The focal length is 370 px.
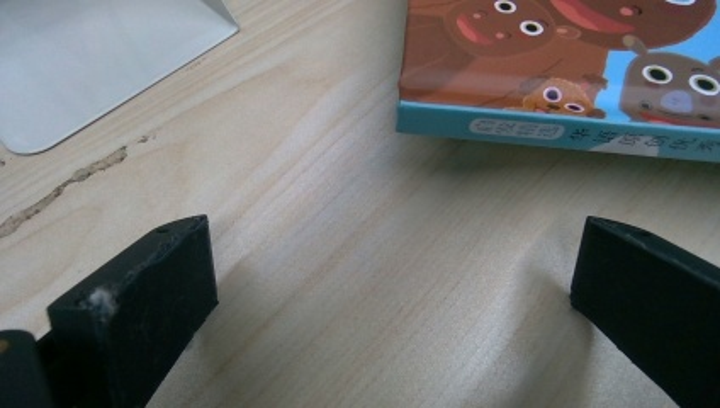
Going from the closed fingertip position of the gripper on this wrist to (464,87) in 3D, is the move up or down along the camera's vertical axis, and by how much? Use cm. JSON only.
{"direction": "up", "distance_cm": 3.2}

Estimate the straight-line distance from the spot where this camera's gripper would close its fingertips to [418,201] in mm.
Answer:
11

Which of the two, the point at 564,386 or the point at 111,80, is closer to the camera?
the point at 564,386

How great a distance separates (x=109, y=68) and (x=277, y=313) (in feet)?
0.359

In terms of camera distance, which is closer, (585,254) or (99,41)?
(585,254)

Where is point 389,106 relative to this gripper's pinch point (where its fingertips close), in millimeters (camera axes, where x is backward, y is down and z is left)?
(-12, -39, 0)

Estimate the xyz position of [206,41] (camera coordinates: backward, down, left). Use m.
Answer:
(-0.137, -0.061, 0.057)

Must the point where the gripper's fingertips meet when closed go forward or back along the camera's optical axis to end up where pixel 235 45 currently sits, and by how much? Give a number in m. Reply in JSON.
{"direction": "forward", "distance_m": 0.025}

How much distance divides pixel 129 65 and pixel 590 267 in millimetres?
157

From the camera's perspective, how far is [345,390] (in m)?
0.085

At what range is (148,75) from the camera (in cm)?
13.0

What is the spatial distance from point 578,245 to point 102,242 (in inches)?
5.22

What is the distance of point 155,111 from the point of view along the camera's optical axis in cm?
12.3

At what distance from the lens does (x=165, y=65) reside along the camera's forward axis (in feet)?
0.432

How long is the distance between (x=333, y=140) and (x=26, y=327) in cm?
9.5

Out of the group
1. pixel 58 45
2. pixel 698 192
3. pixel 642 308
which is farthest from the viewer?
pixel 58 45

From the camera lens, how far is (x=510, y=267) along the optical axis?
0.099 meters

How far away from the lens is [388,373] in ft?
0.285

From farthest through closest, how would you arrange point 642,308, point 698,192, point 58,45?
point 58,45, point 698,192, point 642,308

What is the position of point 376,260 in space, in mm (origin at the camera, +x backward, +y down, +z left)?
(-100, 16, -5)

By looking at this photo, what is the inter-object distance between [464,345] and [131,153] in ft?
0.370

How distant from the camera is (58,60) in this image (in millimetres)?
133

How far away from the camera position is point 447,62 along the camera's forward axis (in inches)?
3.33

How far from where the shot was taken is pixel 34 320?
0.303ft

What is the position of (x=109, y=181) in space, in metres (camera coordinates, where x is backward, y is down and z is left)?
(-0.111, -0.007, 0.076)

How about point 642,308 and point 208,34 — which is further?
point 208,34

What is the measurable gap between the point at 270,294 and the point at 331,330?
0.060 ft
